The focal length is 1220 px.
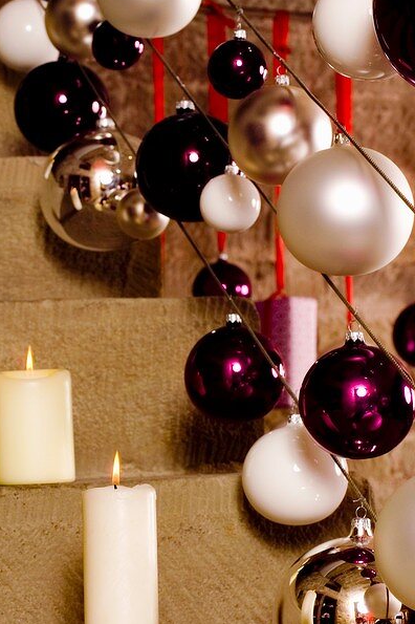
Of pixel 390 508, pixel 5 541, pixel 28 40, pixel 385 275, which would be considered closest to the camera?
pixel 390 508

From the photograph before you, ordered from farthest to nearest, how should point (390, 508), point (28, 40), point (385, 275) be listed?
point (385, 275), point (28, 40), point (390, 508)

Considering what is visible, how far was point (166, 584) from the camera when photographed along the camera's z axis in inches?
42.3

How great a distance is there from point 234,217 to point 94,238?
0.26m

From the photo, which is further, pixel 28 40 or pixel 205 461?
pixel 28 40

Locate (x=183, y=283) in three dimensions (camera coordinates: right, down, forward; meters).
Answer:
(-0.04, -0.05, 2.01)

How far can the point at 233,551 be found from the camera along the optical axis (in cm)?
110

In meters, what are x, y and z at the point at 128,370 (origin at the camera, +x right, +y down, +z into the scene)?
(-0.08, 0.06, 1.24)

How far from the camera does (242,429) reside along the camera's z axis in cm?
125

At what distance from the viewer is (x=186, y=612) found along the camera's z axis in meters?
1.08

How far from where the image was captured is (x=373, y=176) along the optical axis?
2.91 feet

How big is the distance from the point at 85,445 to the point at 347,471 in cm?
29

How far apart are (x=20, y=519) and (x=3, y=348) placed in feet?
0.71

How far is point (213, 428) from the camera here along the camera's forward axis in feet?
4.08

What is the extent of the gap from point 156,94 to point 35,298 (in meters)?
0.50

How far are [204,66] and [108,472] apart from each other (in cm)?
99

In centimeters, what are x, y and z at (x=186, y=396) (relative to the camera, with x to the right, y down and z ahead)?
(-2, 9, 124)

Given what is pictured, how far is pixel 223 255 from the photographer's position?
5.73 ft

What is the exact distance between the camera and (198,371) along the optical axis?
1129 millimetres

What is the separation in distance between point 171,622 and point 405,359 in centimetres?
86

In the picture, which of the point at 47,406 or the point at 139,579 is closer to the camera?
the point at 139,579

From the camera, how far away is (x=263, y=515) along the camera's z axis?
1.08m

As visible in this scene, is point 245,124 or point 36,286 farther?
point 36,286
